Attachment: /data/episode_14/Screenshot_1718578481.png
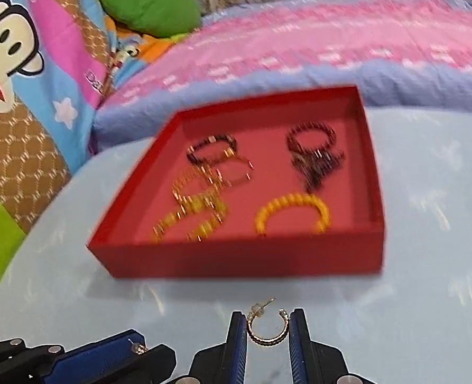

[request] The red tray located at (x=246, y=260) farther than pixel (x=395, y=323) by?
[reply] 4.6 centimeters
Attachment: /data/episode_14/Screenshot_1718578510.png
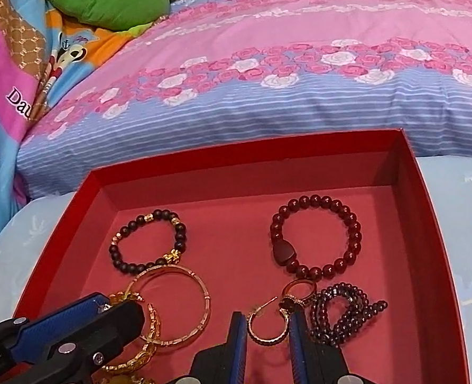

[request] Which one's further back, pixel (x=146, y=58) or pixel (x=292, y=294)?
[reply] pixel (x=146, y=58)
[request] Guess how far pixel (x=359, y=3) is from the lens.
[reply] 51.8 centimeters
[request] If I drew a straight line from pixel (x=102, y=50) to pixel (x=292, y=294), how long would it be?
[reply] 66.2 centimeters
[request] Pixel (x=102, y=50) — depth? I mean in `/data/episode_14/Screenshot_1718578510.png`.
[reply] 62.3 centimeters
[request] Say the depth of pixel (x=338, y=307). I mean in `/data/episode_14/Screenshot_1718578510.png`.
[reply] 16.4 centimeters
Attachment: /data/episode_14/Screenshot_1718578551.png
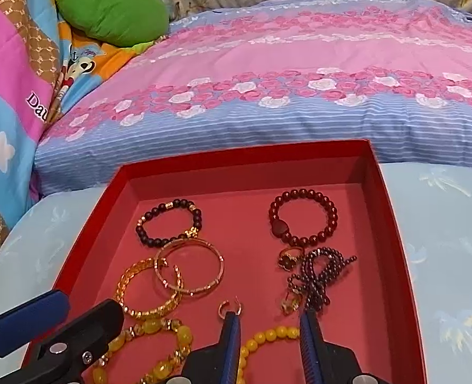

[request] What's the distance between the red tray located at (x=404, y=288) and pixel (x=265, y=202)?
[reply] 16.3 centimeters
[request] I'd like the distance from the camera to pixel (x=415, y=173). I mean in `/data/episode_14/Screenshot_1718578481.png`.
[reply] 28.6 centimeters
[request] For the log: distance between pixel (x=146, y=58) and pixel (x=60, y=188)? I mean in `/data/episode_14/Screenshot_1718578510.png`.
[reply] 25.8 centimeters
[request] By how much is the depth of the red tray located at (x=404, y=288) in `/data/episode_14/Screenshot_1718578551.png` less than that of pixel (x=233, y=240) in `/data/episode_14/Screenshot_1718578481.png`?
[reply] 6.0 centimeters
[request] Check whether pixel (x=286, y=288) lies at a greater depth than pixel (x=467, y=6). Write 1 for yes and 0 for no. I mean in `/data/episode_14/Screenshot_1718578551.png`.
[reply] 0
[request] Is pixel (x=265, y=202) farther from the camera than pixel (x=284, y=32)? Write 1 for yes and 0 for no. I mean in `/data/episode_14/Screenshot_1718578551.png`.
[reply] 0
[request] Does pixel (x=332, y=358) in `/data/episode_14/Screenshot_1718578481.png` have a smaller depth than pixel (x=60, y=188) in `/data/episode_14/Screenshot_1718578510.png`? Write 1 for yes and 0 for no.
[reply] 1
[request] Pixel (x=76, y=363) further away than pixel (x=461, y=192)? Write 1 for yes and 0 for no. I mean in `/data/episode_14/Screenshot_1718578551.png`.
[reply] 0
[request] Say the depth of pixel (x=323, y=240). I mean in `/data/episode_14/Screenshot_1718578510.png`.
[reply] 20.0 centimeters
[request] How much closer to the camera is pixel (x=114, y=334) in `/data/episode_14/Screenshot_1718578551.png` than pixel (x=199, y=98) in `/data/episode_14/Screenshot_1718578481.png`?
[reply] 38.3 centimeters
